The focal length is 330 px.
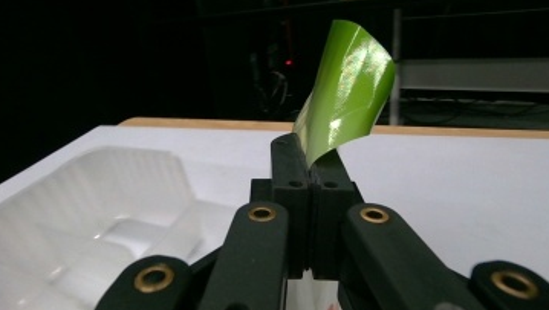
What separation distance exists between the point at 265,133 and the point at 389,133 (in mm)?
184

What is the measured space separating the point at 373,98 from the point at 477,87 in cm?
160.6

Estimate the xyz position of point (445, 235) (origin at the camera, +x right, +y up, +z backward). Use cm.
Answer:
(15.2, -7.2, -29.7)

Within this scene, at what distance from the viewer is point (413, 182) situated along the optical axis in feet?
1.200

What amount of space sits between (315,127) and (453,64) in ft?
5.223

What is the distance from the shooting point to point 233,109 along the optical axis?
1630 mm

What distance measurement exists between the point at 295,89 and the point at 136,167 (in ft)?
5.764

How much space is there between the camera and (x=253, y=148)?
0.486m

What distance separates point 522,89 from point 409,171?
52.23 inches

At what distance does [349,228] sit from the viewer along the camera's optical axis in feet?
0.233

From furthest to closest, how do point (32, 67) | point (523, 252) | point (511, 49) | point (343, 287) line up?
point (511, 49), point (32, 67), point (523, 252), point (343, 287)

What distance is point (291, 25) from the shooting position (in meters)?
1.904

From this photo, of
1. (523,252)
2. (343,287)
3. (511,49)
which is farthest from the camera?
(511,49)

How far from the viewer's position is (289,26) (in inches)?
75.44

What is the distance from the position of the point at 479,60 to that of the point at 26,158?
5.810 feet

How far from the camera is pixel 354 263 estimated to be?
7.2 centimetres

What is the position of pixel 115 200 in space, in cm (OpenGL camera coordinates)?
(-18.2, -5.2, -37.7)

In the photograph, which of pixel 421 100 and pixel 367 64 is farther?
pixel 421 100

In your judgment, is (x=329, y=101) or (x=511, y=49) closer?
(x=329, y=101)

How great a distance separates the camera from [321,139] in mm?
93

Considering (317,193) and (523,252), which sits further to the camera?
(523,252)

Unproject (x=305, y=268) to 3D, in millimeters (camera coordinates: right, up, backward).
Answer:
(8, -30, -88)

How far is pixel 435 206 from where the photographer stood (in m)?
0.329
